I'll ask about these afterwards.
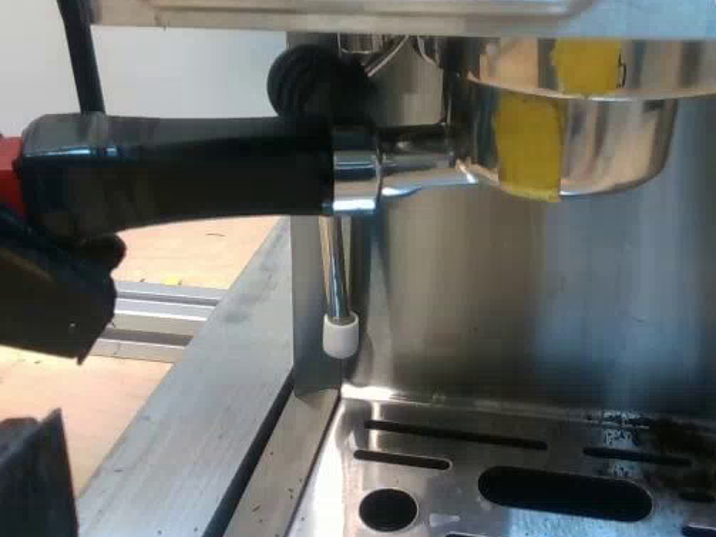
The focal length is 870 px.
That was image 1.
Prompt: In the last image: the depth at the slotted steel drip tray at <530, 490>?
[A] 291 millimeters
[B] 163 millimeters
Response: A

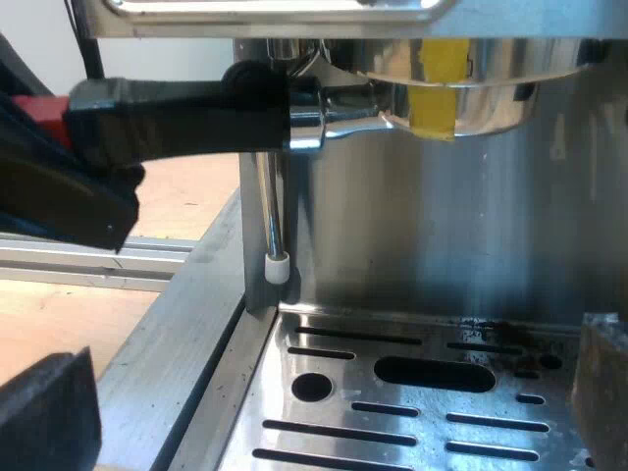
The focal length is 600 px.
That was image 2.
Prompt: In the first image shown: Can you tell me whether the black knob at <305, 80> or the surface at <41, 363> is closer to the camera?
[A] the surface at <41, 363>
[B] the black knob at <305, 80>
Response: B

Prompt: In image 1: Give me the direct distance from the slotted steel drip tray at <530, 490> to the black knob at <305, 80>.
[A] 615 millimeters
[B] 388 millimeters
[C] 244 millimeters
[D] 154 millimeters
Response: D

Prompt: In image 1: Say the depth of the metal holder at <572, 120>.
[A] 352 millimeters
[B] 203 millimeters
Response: B

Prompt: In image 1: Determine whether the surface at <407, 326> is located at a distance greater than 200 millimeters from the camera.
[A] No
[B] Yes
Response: B

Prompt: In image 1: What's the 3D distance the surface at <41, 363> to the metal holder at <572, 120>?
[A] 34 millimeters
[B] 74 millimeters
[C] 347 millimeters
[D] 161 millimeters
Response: C

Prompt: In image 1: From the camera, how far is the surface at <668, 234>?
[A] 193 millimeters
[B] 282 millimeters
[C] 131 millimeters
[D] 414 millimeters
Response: B

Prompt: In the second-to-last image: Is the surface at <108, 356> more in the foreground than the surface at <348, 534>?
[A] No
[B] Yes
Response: A

